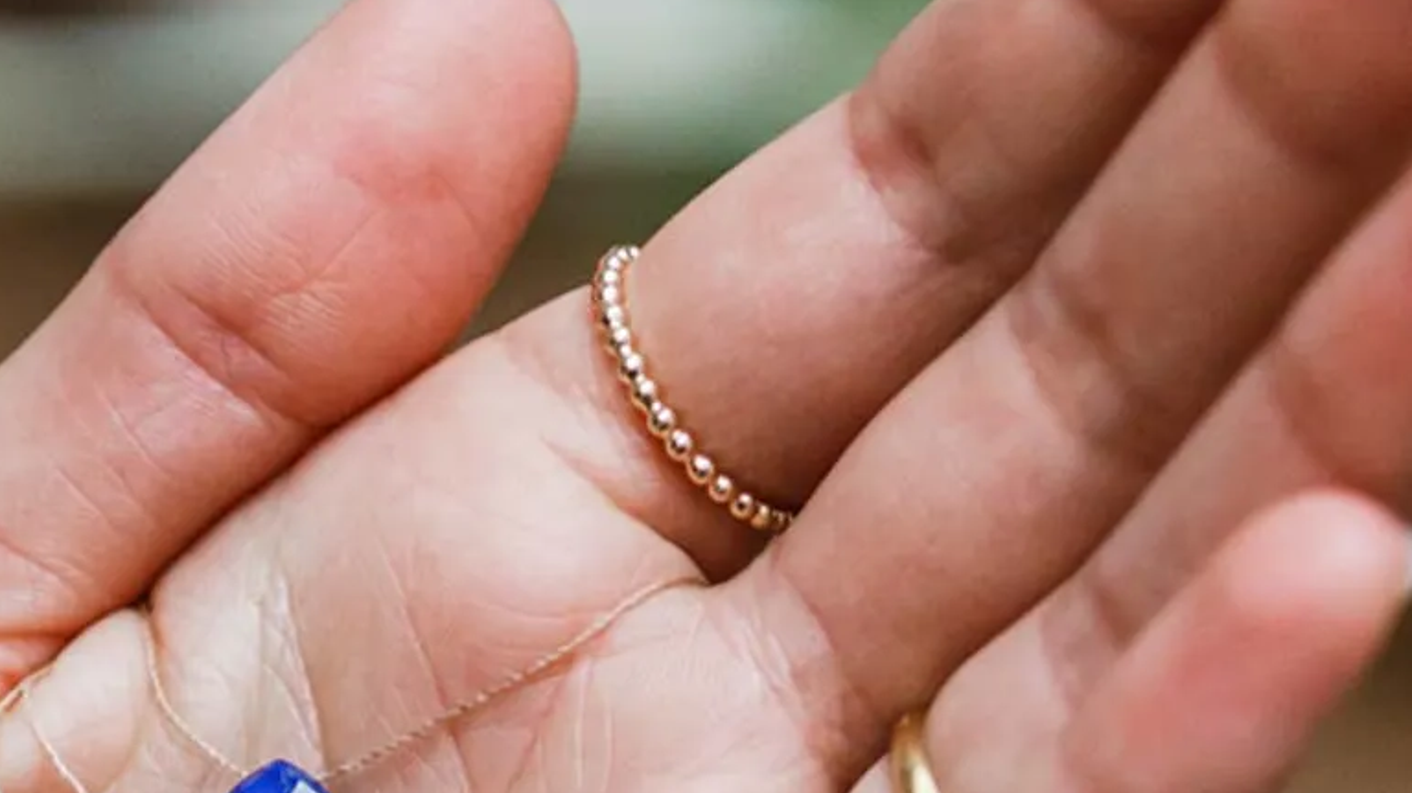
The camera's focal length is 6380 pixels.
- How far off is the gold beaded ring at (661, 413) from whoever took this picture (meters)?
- Looks like 0.369 m.
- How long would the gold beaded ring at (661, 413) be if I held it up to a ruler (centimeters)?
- It measures roughly 1.8 cm.
